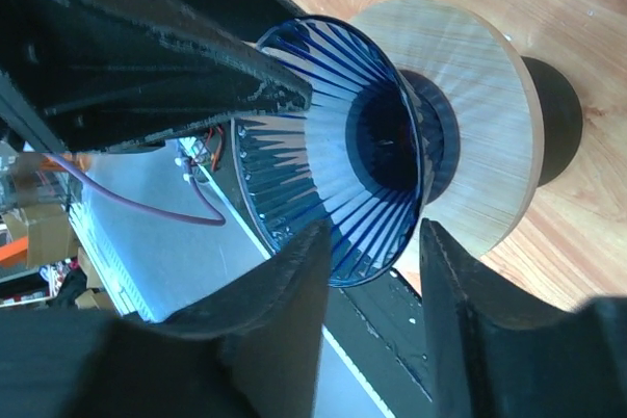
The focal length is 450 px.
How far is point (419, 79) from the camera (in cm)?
18.1
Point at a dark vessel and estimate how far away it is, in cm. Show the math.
Position in the image: (559, 114)
Opposite edges: (550, 64), (563, 171)
Size in pixels = √((563 − 550)² + (171 − 64)²) = 108 px
Physical size ≈ 6.9 cm
Distance from the camera = focal length × physical size / size in pixels = 450 × 6.9 / 108 = 28.8 cm
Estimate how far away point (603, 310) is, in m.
0.038
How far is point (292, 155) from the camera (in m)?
0.198
